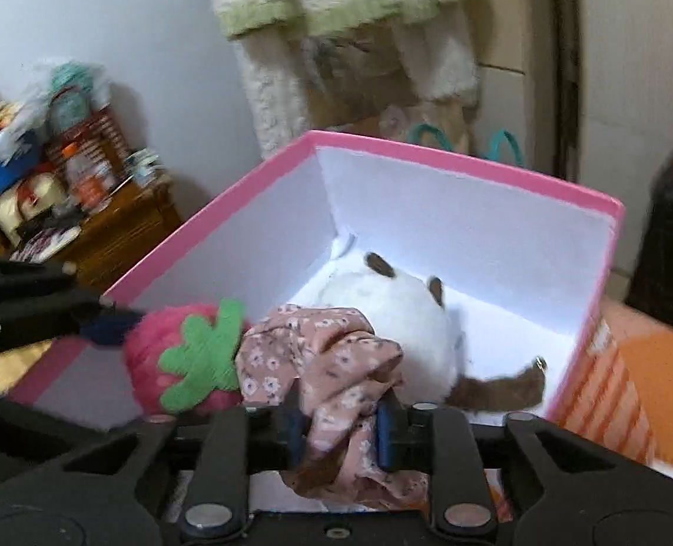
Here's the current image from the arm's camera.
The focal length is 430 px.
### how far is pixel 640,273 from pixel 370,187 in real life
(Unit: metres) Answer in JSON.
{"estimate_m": 0.647}

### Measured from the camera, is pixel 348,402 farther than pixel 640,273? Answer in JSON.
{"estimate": false}

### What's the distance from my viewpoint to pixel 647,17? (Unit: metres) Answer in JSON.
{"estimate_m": 0.539}

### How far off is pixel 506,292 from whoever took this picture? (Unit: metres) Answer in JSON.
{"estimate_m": 0.266}

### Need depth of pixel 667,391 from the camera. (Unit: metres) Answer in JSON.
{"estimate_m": 0.207}

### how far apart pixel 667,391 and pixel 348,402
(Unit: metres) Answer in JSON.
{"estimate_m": 0.225}

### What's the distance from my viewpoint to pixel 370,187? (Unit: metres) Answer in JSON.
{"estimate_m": 0.292}

